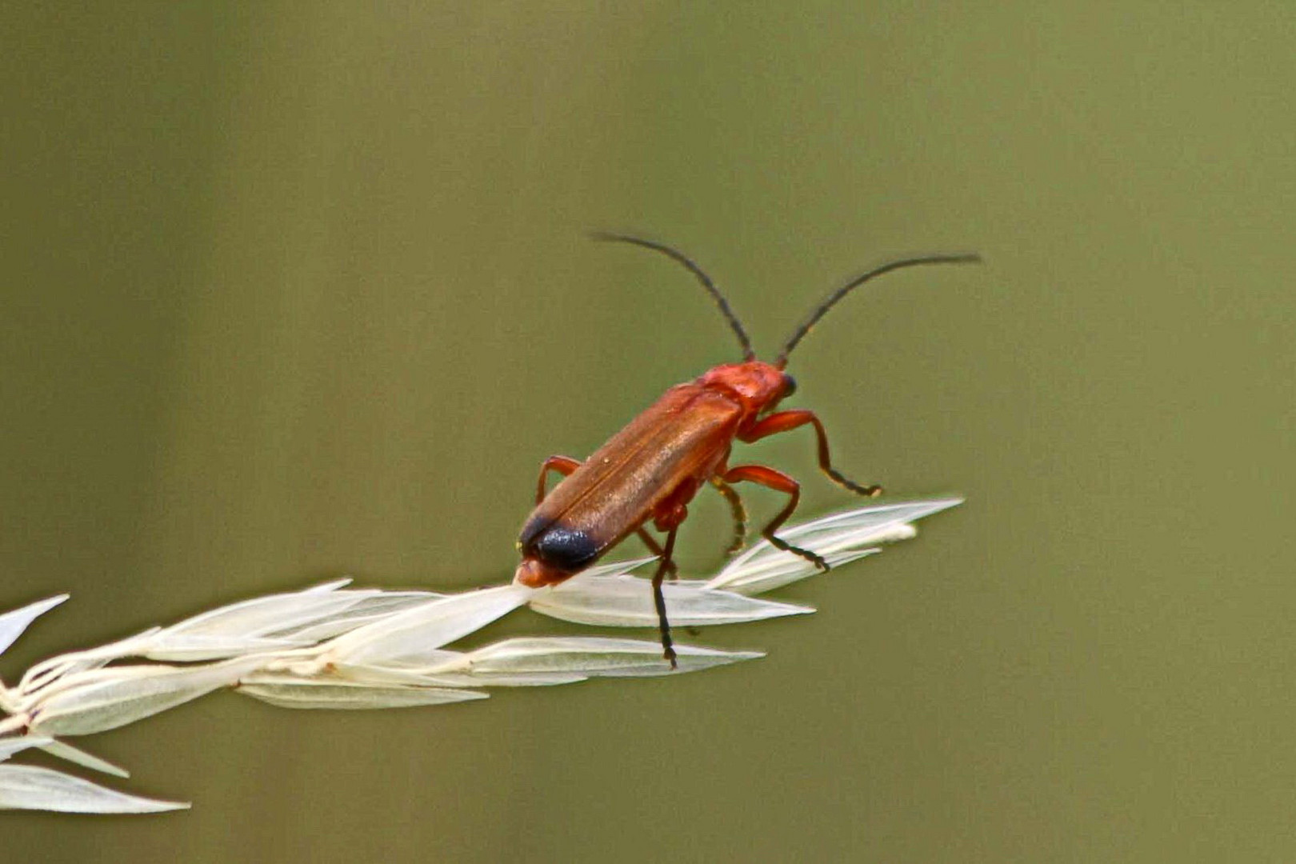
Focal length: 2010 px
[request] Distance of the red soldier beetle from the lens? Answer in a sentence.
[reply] Its depth is about 5.6 cm.
